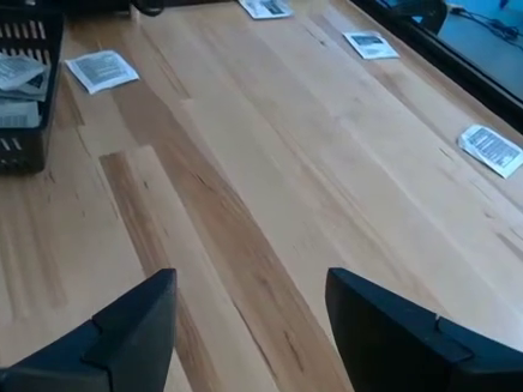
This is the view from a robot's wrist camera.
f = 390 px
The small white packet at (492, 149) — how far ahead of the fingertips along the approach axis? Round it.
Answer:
about 28 cm
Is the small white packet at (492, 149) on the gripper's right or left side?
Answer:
right
